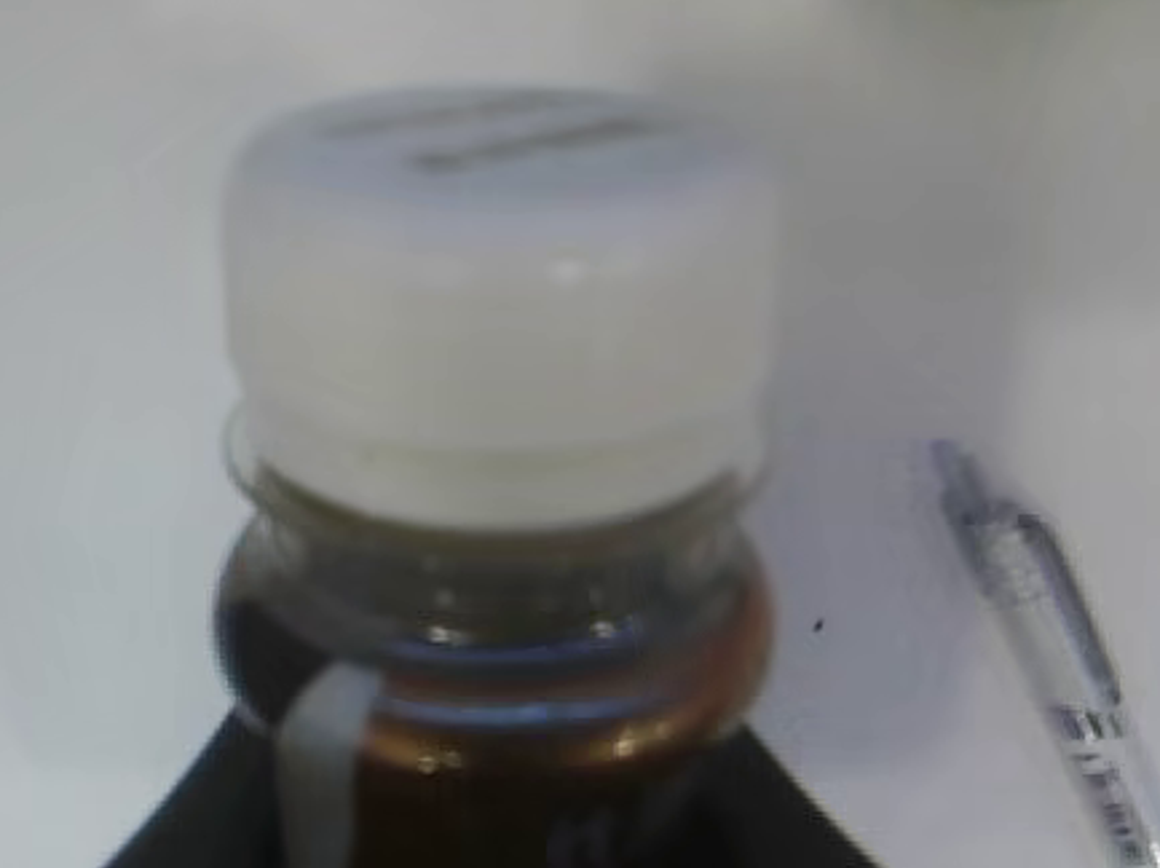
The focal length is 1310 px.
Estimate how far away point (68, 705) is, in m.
0.28
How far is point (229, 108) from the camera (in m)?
0.27
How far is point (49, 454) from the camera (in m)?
0.27
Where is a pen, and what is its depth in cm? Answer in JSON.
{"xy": [1011, 550], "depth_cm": 26.4}
